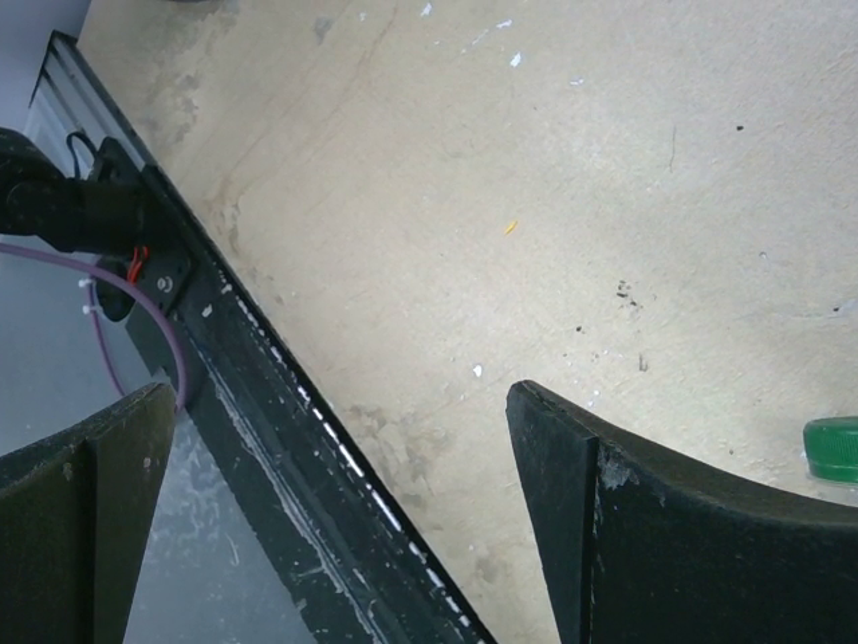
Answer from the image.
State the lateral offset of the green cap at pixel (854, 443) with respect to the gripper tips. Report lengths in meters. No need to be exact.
From here, 0.16 meters right.
